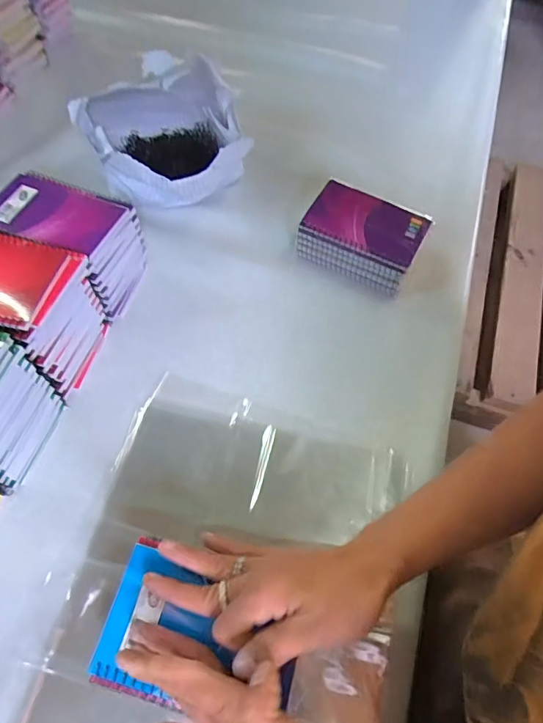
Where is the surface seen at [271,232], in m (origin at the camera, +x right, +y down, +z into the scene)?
(0.000, -0.166, 0.575)

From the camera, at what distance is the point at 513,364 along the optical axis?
119.4 centimetres

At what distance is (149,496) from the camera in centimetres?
39.8

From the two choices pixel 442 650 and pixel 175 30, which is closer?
pixel 442 650

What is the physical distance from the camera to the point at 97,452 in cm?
42.0

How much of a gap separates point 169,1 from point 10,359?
0.975 metres

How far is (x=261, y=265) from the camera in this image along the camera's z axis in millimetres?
553

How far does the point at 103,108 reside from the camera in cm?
57.5

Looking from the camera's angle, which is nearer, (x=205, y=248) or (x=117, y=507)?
(x=117, y=507)

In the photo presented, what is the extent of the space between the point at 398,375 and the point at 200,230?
30.3 cm

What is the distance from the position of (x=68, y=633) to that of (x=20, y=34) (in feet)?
2.513

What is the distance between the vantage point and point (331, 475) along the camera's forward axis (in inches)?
16.55

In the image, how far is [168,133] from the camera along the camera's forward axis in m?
0.616

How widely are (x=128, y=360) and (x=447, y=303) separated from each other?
36.5 cm

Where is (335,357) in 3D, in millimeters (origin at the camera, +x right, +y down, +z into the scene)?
(69, -4, 483)

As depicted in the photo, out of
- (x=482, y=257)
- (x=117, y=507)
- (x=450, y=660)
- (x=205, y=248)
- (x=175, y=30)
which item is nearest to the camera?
(x=450, y=660)

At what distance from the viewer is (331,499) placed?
0.409m

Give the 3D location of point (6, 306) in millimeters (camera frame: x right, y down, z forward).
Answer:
(-565, -118, 956)

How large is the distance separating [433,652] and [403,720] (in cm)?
6.0

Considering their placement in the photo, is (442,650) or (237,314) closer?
(442,650)

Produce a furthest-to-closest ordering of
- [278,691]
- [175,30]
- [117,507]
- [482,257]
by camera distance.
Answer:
[482,257] → [175,30] → [117,507] → [278,691]

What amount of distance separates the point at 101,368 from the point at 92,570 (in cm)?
19.4

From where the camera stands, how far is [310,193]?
1.948ft
